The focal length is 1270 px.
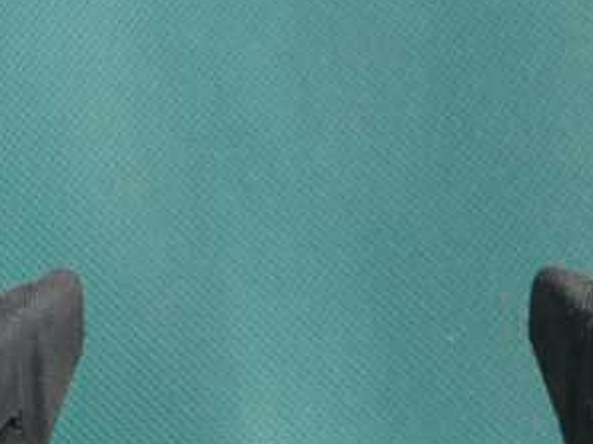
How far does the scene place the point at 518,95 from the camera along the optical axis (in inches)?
9.24

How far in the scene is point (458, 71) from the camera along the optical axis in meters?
0.236

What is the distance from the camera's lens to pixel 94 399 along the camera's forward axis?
0.229 metres

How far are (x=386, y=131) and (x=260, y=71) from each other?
2.6 cm

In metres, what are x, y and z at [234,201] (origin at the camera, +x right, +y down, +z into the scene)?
(-0.011, -0.004, 0.234)

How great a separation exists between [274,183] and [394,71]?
3.0cm

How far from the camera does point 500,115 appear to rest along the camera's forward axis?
23.4 centimetres

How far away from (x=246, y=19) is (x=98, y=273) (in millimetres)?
55

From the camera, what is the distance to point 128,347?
23.0 cm

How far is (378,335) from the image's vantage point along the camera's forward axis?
22.9 cm

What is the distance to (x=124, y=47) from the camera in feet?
0.786

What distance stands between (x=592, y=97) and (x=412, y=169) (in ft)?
0.116

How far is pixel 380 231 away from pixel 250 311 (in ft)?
0.091

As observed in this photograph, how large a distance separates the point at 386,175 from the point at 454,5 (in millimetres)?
35

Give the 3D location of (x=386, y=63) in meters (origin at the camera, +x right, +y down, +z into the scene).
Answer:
(0.017, -0.029, 0.237)

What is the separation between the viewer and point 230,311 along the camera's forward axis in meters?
0.230

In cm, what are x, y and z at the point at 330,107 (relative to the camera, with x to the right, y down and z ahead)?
(0.6, -2.1, 23.6)

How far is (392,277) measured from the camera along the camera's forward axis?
9.06 inches
